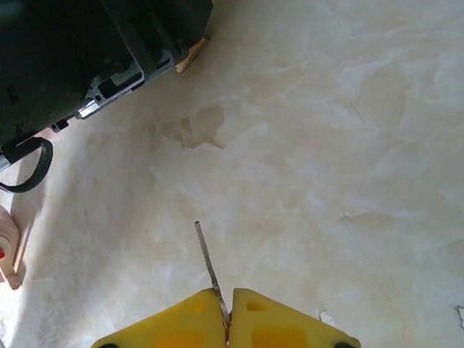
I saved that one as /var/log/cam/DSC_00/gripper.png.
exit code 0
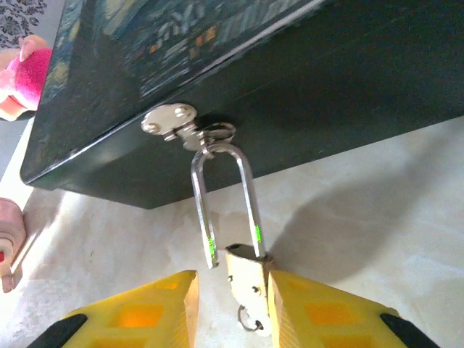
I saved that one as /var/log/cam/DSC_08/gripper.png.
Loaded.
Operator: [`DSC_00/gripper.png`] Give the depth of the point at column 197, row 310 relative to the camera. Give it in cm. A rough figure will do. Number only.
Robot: 8
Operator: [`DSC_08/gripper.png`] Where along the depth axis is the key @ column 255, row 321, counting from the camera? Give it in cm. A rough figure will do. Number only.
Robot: 13
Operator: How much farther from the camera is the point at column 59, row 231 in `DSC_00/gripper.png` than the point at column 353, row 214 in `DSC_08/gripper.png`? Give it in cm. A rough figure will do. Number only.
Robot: 19
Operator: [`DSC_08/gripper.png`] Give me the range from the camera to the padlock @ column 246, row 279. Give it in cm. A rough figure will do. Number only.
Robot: 13
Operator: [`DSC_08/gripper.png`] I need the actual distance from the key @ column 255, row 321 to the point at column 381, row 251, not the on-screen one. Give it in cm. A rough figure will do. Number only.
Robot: 7
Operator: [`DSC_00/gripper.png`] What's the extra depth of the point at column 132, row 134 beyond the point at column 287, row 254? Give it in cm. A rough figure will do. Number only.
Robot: 10
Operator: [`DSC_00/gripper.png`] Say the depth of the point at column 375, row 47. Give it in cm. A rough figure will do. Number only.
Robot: 14
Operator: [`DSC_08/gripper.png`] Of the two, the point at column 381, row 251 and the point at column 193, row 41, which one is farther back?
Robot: point at column 381, row 251
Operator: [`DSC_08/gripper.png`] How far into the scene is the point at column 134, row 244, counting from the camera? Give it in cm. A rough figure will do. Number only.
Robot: 22
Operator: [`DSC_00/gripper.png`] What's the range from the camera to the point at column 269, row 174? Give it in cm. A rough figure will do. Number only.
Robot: 17
